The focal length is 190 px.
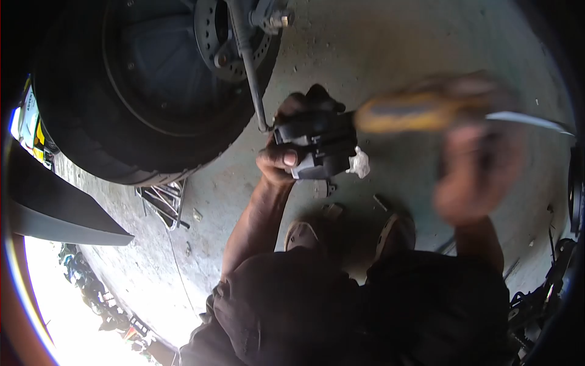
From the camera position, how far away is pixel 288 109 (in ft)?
0.627

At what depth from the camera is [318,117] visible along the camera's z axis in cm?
17.2

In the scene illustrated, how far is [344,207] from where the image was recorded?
0.456 meters

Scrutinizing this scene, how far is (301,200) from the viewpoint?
0.477 m

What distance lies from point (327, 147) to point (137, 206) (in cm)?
86.5

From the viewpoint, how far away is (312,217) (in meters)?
0.469

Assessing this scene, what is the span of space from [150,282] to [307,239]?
1111 mm

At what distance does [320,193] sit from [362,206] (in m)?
0.110

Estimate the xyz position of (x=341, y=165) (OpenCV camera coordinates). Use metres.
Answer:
(0.049, -0.025, 0.193)

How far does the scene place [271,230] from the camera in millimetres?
305

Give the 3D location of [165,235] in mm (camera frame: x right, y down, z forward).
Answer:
(-542, 196, 632)

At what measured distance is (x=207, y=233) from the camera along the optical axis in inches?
22.66

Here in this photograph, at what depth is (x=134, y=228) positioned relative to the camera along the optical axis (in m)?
0.683

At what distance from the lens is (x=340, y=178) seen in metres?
0.440

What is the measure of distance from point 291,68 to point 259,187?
306 mm

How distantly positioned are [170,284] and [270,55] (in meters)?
1.078

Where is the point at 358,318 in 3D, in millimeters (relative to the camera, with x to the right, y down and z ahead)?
(180, 369, 423)
